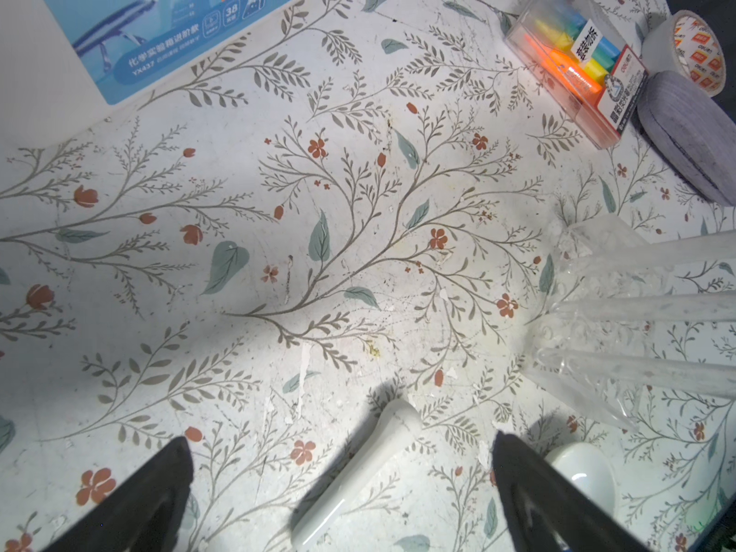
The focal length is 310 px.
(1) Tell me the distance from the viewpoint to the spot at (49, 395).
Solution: The spot at (49, 395) sits about 0.141 m away.
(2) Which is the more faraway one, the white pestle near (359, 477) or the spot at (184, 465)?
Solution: The white pestle near (359, 477), it's more distant.
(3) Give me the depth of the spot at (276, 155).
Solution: About 0.198 m from the camera.
